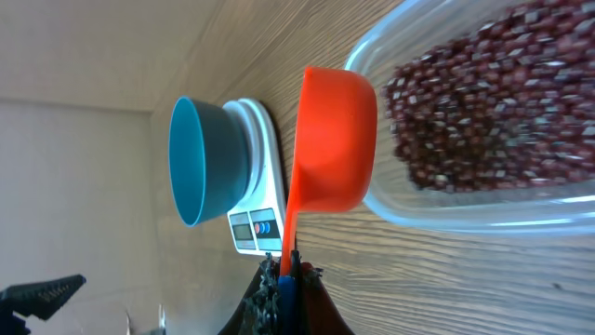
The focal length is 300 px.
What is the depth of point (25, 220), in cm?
87.2
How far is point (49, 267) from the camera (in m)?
0.890
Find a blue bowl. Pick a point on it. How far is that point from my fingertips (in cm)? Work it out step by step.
Where the fingertips would meet: pixel (294, 276), depth: about 9.5 cm
Blue bowl: pixel (209, 167), depth: about 32.4 cm
Forward = object depth - fingertip depth = 32.4 - 9.5 = 22.9 cm
Right of the fingertips: about -9.2 cm
Down from the fingertips: about -3.3 cm
Straight-line distance = sqrt(forward^2 + right^2 + down^2) = sqrt(22.9^2 + (-9.2)^2 + (-3.3)^2) = 24.9 cm
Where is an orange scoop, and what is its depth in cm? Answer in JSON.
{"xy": [336, 128], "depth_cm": 10.5}
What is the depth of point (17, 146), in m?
0.884
